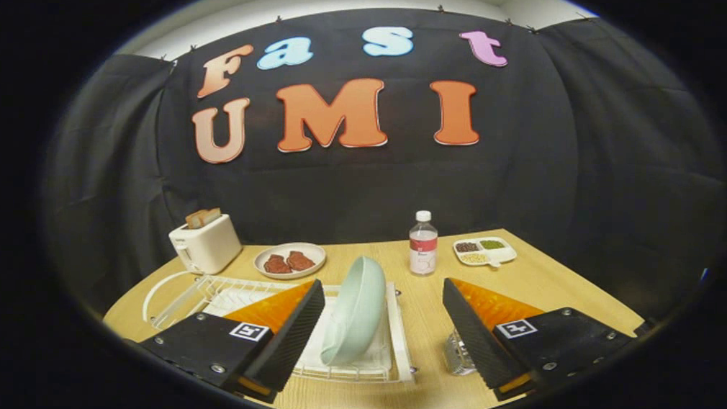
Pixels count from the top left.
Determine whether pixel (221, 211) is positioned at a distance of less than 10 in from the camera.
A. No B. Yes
A

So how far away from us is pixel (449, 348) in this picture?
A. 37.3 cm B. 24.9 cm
B

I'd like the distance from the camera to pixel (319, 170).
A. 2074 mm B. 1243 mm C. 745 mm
C

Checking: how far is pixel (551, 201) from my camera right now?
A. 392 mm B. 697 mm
B

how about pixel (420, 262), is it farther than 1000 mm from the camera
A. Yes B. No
B

